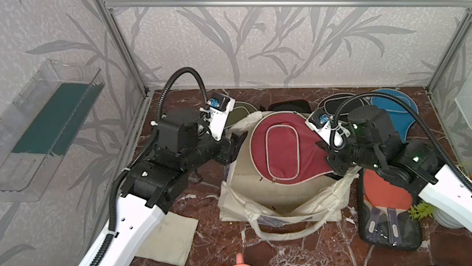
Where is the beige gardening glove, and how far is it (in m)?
(176, 232), 0.866 m
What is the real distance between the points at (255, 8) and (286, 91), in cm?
36.1
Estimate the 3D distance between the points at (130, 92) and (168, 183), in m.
0.846
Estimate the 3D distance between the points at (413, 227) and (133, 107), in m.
1.081
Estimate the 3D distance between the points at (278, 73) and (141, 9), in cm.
53.9
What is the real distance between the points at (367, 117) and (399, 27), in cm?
68.3
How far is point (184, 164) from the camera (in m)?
0.551
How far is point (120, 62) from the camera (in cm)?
111.3
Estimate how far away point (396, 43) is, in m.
1.125
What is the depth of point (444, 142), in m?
1.069
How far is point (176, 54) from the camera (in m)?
1.144
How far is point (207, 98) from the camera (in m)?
0.588
